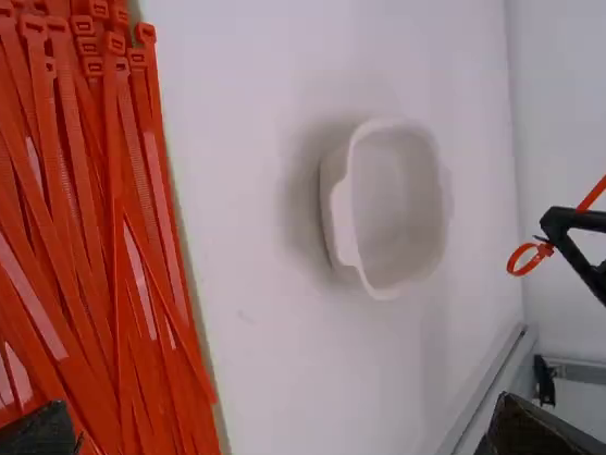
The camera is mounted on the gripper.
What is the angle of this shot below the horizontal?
about 37°

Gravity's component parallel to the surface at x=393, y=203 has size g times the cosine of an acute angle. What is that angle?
about 87°

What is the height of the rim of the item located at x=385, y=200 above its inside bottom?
about 1.6 inches

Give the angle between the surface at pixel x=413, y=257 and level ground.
about 78°

